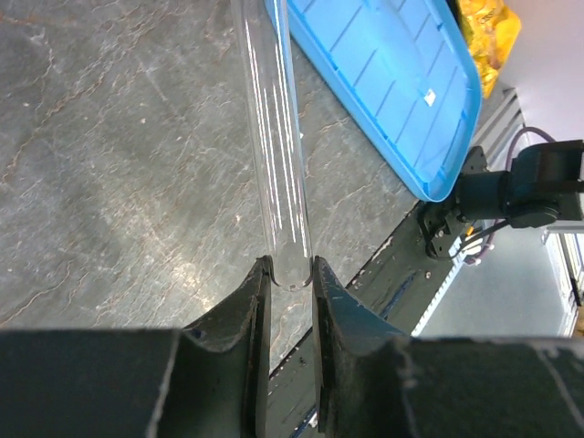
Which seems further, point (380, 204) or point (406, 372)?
point (380, 204)

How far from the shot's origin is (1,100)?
19.2 cm

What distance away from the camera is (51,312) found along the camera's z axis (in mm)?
203

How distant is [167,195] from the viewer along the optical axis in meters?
0.247

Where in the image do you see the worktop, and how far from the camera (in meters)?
(119, 164), 0.228 meters

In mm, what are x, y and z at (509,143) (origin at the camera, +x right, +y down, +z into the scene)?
(378, -136, 631)

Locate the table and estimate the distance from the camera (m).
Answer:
(110, 182), 0.225 m

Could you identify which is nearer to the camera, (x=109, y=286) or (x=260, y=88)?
(x=260, y=88)

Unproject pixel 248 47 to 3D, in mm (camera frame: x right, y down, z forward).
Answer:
(-16, -58, 119)

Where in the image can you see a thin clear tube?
(275,137)

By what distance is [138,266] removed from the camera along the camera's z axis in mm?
234

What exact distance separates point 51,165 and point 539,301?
815 millimetres

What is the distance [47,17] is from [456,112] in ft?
1.525

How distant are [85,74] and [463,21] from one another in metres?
0.490

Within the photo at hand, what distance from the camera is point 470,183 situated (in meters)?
0.461

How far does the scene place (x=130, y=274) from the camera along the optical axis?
231 millimetres

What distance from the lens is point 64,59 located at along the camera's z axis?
21.0 cm

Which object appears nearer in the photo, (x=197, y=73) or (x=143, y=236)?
(x=143, y=236)

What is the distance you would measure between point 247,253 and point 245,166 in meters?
0.069

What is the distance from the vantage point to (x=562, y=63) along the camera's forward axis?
1.921 feet
